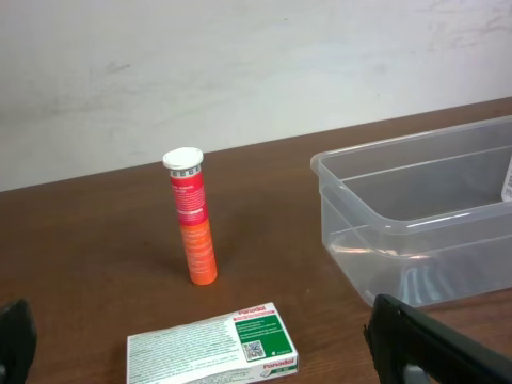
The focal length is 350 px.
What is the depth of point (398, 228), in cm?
23.1
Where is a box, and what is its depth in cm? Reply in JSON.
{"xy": [430, 243], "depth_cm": 24.2}
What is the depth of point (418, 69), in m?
0.625
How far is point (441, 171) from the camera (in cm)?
36.9
